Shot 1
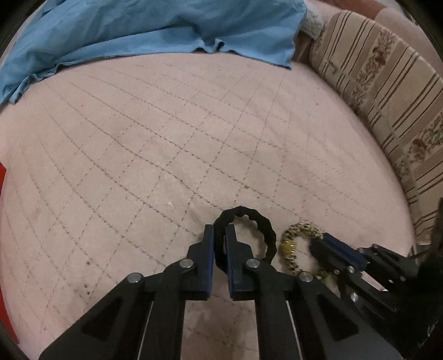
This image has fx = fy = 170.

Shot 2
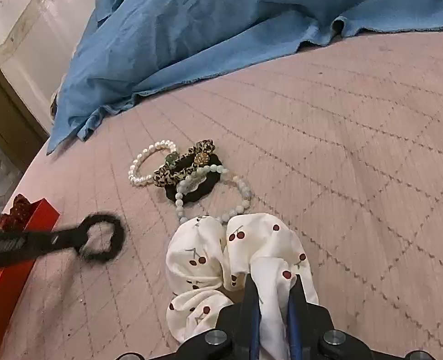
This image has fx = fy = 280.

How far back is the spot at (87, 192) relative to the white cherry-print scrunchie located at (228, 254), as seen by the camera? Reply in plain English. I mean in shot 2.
The front-to-back separation from the white cherry-print scrunchie located at (228, 254) back to the spot at (87, 192) is 233 millimeters.
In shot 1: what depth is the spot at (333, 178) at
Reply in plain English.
Relative to the camera, the spot at (333, 178) sits at a depth of 191 millimeters.
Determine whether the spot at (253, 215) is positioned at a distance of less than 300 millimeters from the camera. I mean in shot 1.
yes
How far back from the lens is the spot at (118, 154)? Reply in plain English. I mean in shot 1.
From the lens, the spot at (118, 154) is about 143 millimeters away.
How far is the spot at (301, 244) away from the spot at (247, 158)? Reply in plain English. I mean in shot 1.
The Euclidean distance from the spot at (301, 244) to the spot at (247, 158) measures 101 millimeters.
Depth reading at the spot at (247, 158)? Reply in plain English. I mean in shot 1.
The camera is separated from the spot at (247, 158) by 173 millimeters.
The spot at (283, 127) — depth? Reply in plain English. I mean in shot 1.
From where the picture was taken, the spot at (283, 127) is about 214 millimeters away.
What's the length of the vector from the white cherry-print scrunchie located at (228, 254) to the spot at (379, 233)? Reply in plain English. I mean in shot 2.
distance from the white cherry-print scrunchie located at (228, 254) to the spot at (379, 233) is roughly 78 millimeters
